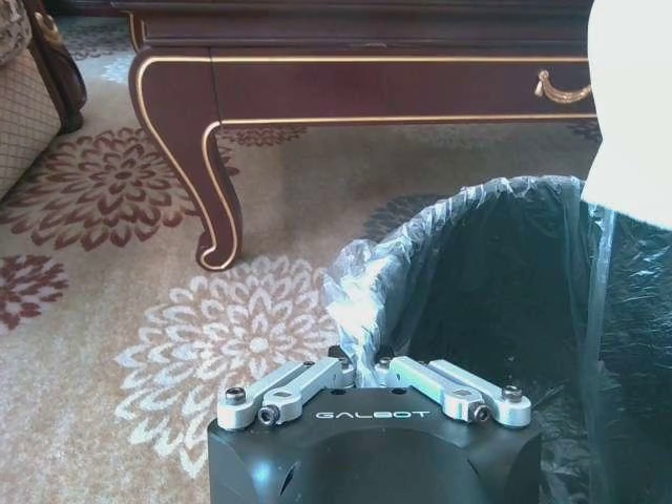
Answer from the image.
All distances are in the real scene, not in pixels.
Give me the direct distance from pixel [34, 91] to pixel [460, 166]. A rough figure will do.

approx. 1155 mm

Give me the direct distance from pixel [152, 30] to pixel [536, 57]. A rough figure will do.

approx. 556 mm

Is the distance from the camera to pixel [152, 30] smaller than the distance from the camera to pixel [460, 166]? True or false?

true

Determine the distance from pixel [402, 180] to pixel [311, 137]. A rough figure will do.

approx. 349 mm

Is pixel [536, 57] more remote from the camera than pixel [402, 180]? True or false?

false

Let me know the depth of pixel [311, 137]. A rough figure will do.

approx. 1295 mm

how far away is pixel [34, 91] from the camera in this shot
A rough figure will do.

approx. 1051 mm

